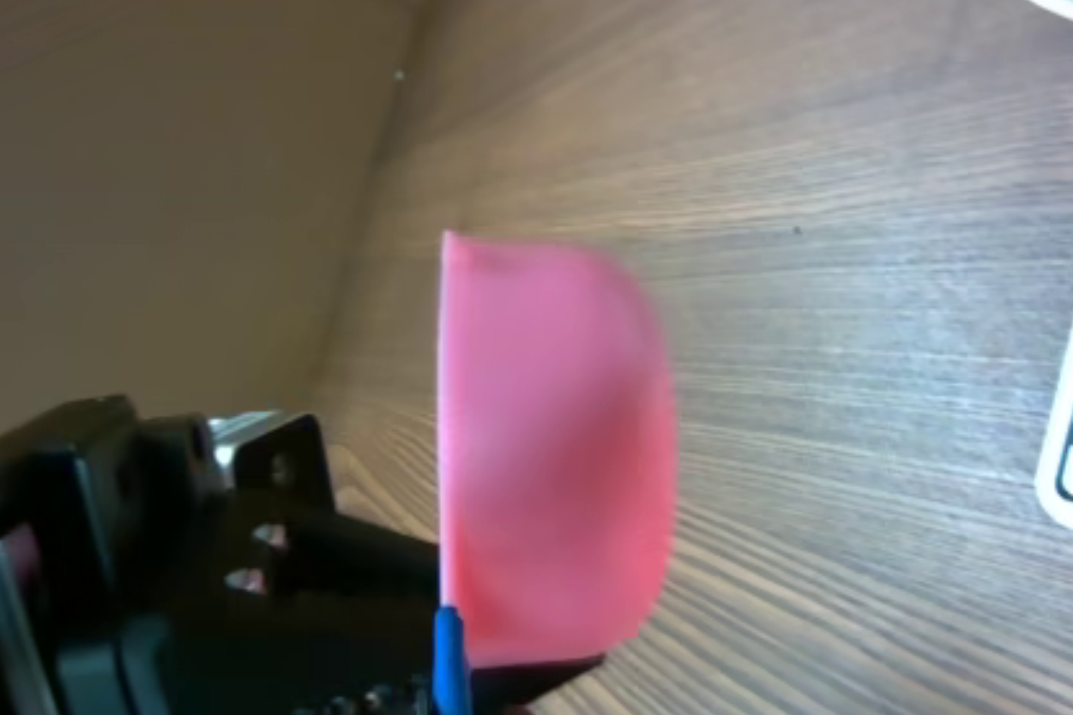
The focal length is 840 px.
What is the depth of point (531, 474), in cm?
12.0
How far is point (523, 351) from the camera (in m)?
0.12
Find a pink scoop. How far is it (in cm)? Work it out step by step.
Pixel: (557, 389)
Edges: (557, 248), (557, 659)
Span in pixels = 659 - 248 = 411 px
Actual span ≈ 6.5 cm
Depth = focal length × actual span / span in pixels = 840 × 6.5 / 411 = 13.3 cm
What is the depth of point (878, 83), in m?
0.31
